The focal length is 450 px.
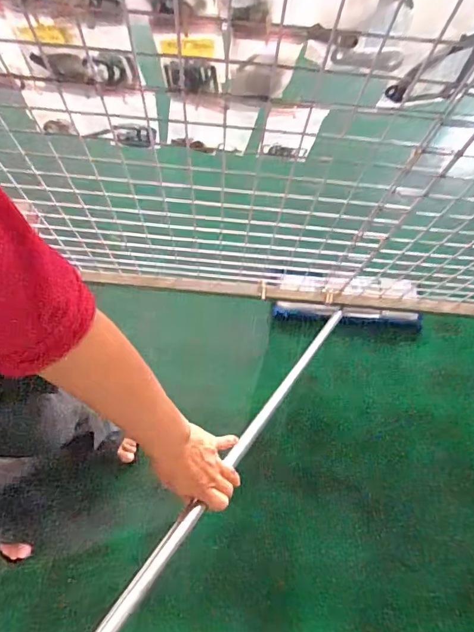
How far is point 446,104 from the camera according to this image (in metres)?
0.51

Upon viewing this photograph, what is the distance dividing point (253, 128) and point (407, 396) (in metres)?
0.96

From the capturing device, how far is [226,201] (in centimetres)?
75.3

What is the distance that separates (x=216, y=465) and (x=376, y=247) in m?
0.55

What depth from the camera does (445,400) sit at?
4.182 ft

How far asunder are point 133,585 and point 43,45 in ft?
1.81

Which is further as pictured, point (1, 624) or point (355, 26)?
point (1, 624)

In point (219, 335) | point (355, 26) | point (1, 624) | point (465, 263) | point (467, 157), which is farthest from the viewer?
point (1, 624)

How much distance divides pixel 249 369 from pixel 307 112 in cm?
74.8

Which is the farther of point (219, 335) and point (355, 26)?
point (219, 335)

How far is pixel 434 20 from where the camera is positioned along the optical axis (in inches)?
16.52

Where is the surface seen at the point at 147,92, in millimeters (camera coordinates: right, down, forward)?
(-105, -259, 530)

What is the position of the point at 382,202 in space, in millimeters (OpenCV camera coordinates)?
(223, -174, 708)

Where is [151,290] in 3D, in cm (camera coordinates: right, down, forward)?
(-21.7, -6.2, 112.3)

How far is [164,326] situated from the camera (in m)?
1.17

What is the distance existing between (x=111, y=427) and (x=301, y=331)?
54.5cm

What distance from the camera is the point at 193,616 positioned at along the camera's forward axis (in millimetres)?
1131

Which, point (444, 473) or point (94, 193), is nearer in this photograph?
point (94, 193)

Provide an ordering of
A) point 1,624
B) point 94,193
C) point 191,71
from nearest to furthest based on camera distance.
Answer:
point 191,71
point 94,193
point 1,624

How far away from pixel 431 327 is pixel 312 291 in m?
0.39

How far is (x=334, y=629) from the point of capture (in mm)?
1107

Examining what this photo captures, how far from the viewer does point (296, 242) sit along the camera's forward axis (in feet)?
2.88

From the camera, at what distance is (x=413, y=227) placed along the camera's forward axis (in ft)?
2.51
